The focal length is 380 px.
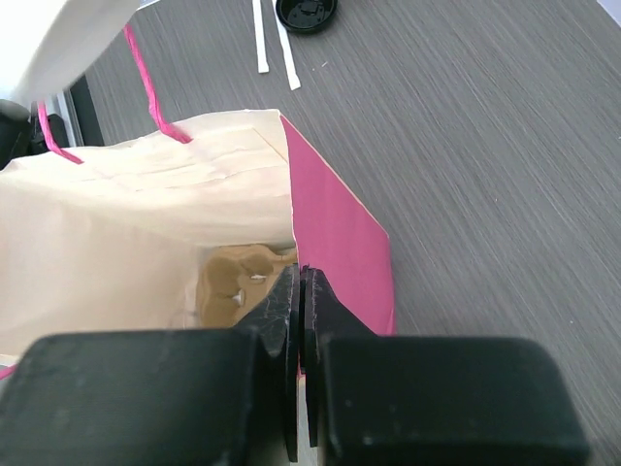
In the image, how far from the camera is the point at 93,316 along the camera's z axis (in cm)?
28.9

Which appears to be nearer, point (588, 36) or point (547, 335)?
point (547, 335)

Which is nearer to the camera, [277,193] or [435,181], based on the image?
[277,193]

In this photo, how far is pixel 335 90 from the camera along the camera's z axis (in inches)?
20.48

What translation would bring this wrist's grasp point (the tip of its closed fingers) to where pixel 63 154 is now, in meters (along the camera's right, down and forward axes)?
(-0.134, -0.061, 0.058)

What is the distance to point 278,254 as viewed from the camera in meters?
0.406

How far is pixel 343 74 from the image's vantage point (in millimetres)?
526

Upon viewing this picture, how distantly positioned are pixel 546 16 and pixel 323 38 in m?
0.306

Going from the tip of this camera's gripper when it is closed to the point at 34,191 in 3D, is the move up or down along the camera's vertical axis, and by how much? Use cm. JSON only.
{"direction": "up", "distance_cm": 4.5}

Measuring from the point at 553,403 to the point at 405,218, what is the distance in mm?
439

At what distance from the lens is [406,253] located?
0.447 meters

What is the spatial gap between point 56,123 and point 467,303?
2.025 feet

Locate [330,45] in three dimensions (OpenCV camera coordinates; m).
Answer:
(0.026, -0.269, 0.542)

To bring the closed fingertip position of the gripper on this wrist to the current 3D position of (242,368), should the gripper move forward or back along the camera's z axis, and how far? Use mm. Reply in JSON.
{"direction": "back", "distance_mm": 112}

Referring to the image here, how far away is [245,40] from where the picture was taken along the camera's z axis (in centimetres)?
56.2

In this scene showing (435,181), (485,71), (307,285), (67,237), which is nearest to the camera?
(307,285)

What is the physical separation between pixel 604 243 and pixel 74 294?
1.726 feet

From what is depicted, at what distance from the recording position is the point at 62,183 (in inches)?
9.58

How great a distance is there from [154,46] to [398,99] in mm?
381

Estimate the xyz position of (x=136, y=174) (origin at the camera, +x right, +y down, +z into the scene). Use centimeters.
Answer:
(-10.6, -3.5, 22.9)

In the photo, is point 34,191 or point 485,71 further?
point 485,71

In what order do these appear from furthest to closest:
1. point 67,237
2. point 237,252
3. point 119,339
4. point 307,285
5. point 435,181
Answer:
point 435,181
point 237,252
point 67,237
point 307,285
point 119,339

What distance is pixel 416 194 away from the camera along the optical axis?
46.5 centimetres

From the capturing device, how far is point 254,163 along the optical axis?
8.65 inches

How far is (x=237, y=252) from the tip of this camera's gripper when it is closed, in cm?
25.9

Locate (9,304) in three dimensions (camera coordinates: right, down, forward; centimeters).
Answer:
(-18.9, 4.5, 23.4)
